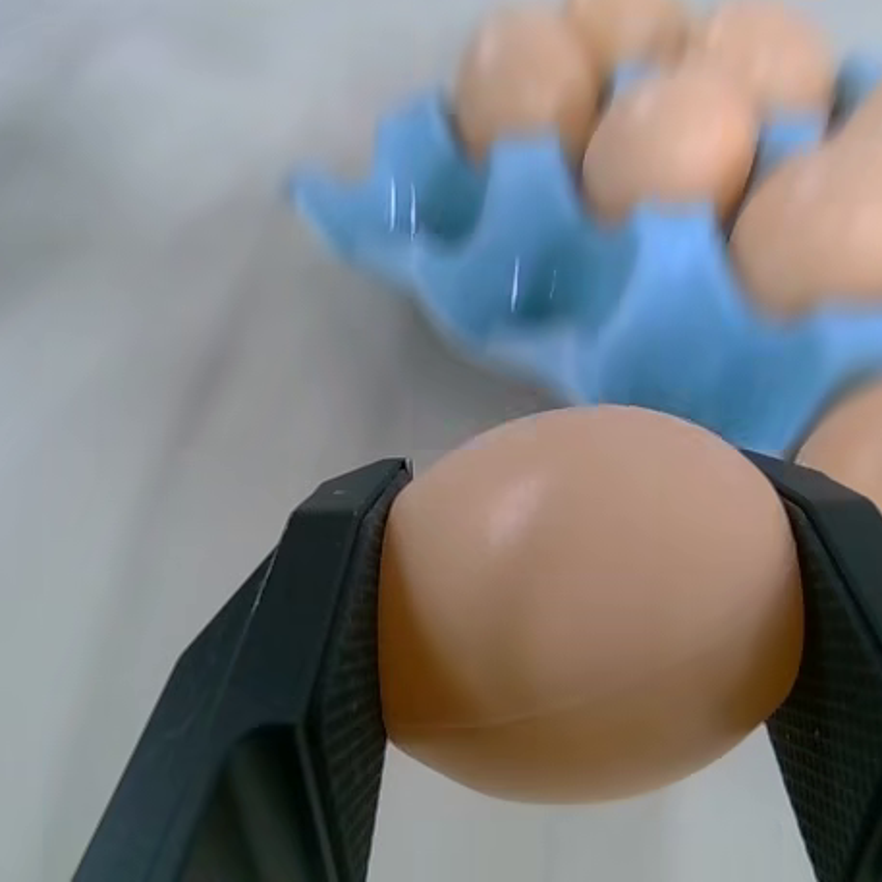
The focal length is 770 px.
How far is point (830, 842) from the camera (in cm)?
6.8
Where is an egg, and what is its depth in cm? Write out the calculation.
Pixel: (589, 591)
Endpoints: (379, 617), (799, 590)
Apparent span = √((799 − 379)² + (617 − 590)²) = 421 px
True span ≈ 4.1 cm
Depth = focal length × true span ÷ apparent span = 770 × 4.1 ÷ 421 = 7.5 cm
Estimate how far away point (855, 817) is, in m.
0.063
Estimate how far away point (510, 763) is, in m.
0.071
